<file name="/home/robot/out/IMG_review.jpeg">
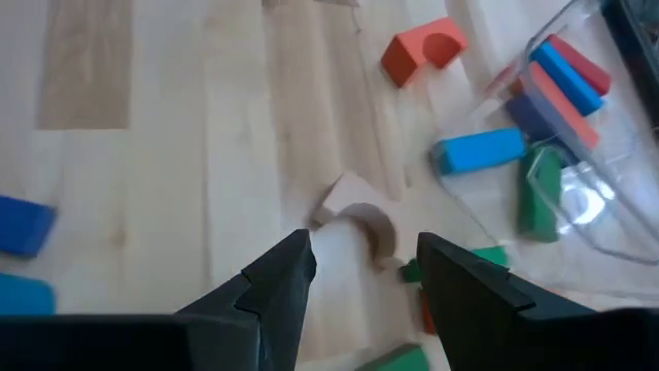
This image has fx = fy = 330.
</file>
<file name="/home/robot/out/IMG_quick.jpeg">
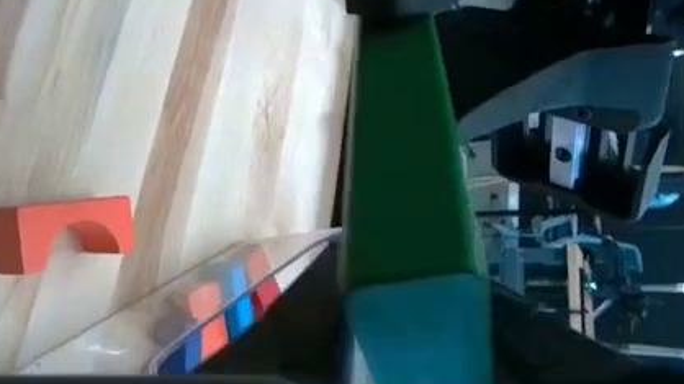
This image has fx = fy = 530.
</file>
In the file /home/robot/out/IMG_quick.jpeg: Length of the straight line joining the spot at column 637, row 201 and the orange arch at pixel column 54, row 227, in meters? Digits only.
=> 0.236
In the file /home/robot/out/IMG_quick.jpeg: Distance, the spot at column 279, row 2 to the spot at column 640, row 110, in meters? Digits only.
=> 0.374
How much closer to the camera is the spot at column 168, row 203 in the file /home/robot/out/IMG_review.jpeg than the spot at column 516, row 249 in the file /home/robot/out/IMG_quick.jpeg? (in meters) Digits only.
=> 2.941
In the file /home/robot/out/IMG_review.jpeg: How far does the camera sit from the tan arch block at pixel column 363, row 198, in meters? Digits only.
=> 0.198
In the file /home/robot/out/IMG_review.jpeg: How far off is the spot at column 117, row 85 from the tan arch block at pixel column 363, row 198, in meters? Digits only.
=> 0.167
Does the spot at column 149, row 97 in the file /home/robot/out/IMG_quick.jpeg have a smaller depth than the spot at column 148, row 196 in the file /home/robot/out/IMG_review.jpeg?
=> No.
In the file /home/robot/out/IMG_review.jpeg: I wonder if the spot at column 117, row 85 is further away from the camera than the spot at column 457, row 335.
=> Yes.
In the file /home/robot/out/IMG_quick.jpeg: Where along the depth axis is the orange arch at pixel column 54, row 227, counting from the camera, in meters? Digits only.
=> 0.239
